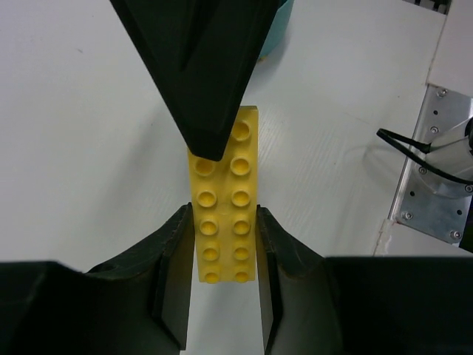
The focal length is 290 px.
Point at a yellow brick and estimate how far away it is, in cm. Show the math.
Pixel: (224, 185)
Opposite edges: (192, 194), (256, 194)
Size in pixels = 256 − 192 = 64 px
Real size ≈ 3.0 cm
Depth = focal length × real size ÷ size in pixels = 290 × 3.0 ÷ 64 = 13.6 cm
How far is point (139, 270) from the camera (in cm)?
7.1
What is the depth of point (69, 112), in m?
0.394
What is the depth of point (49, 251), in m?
0.352
